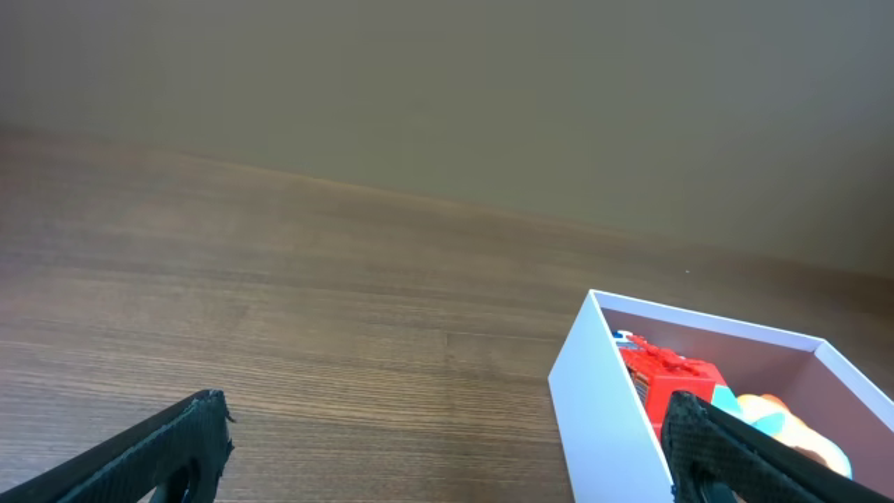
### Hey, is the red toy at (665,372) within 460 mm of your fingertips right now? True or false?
True

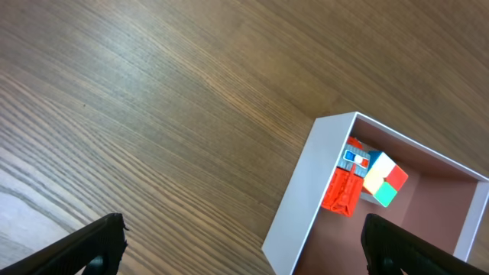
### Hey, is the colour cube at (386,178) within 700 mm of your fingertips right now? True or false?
True

